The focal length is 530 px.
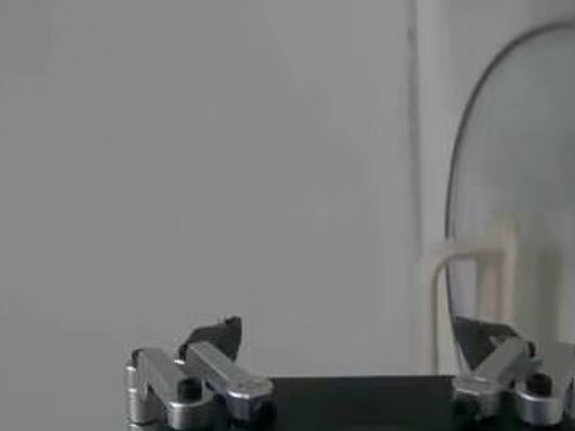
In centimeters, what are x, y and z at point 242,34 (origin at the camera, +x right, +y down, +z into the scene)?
(-3.8, -15.4, 44.7)

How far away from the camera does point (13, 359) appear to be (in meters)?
0.49

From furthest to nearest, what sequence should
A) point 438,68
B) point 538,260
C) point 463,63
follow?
1. point 438,68
2. point 463,63
3. point 538,260

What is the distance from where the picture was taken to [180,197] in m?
0.47

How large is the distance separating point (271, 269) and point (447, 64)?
0.780 ft

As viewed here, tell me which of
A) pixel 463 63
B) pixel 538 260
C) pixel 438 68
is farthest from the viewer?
pixel 438 68

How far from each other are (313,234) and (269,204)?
50 millimetres

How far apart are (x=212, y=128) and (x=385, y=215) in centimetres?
17.7

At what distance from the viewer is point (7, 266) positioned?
470mm

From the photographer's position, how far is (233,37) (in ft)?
1.47

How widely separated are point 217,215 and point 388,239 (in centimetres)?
16.2

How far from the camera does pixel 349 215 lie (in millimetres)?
490

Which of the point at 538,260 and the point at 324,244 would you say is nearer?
the point at 538,260

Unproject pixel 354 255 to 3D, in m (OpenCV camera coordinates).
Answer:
(0.064, 0.038, 0.498)

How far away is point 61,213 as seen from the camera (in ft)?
1.52

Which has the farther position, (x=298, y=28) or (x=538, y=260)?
(x=298, y=28)

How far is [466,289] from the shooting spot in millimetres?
374

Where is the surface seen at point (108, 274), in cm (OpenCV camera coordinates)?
(-15.9, 5.2, 47.9)

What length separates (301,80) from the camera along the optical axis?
46.0 cm

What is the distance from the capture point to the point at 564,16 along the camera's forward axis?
0.753 ft

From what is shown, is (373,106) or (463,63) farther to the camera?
(373,106)

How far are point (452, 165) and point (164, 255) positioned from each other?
26.2cm

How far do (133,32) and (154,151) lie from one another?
99mm
